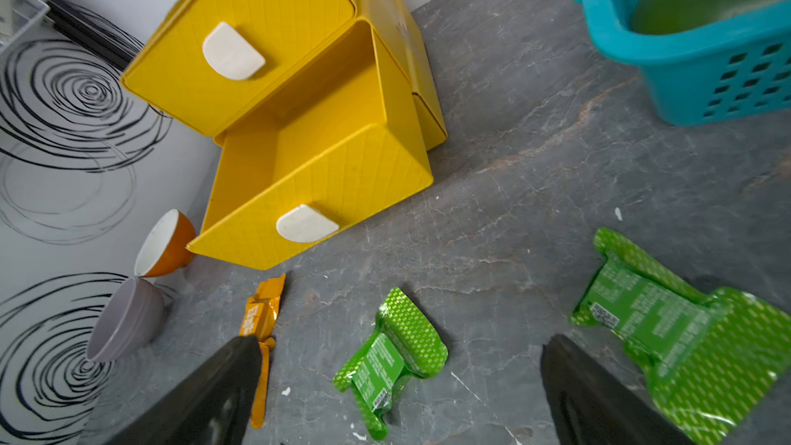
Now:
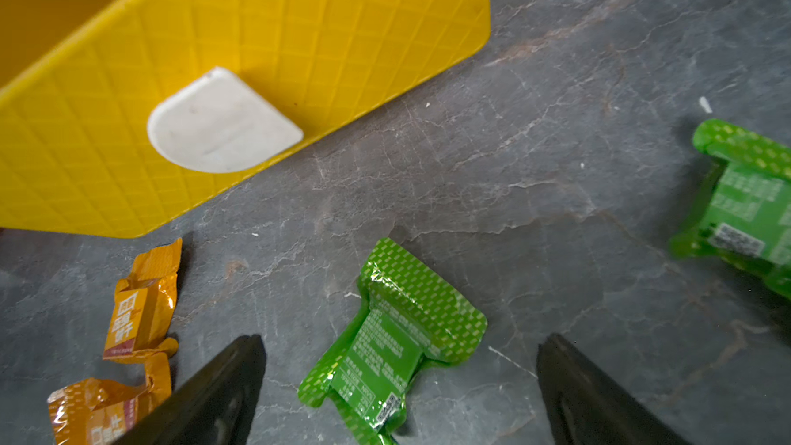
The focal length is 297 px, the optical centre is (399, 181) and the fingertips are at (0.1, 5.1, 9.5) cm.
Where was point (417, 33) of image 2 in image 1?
[389, 183]
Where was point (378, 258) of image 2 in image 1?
[390, 301]
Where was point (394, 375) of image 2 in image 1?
[387, 377]
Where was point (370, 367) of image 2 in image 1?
[374, 370]
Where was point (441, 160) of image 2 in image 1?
[440, 237]
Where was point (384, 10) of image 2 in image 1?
[369, 178]
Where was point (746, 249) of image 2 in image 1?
[608, 323]
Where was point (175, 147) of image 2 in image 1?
[285, 231]
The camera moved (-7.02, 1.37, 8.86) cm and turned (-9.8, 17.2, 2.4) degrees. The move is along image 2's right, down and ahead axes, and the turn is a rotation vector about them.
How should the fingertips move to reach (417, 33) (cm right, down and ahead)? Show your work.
In image 1: (389, 183)
Lens distortion: small
Corrected for the turn = (389, 183) rotated by (9.8, -17.2, -2.4) degrees = (294, 132)
Shift in x = 294 - 417 = -123 px
Pixels from centre = 294 - 399 = -105 px
Depth = (focal length · move right - pixels from centre · move ahead) / shift = (297 · (-7.02) - (-105) · 8.86) / (-123) = (-2084.94 - (-930.3)) / (-123) = -1154.64 / (-123) = 9.4 cm
Right of the camera ≈ 0.6 cm
Down from the camera ≈ -4.3 cm
From the fingertips = (right, down, depth) - fingertips = (0.6, -4.3, 9.4) - (0.1, 5.1, 9.5) = (0.5, -9.4, -0.1) cm
Between the fingers? no
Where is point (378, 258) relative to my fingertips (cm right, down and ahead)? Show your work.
In image 1: (390, 301)
Lens distortion: small
Corrected for the turn = (390, 301) rotated by (9.8, -17.2, -2.4) degrees = (304, 252)
Shift in x = 304 - 378 = -74 px
Pixels from centre = 304 - 399 = -95 px
Depth = (focal length · move right - pixels from centre · move ahead) / shift = (297 · (-7.02) - (-95) · 8.86) / (-74) = (-2084.94 - (-841.7)) / (-74) = -1243.24 / (-74) = 16.8 cm
Right of the camera ≈ -1.2 cm
Down from the camera ≈ 4.1 cm
From the fingertips = (right, down, depth) - fingertips = (-1.2, 4.1, 16.8) - (0.1, 5.1, 9.5) = (-1.3, -1.0, 7.3) cm
Between the fingers? no
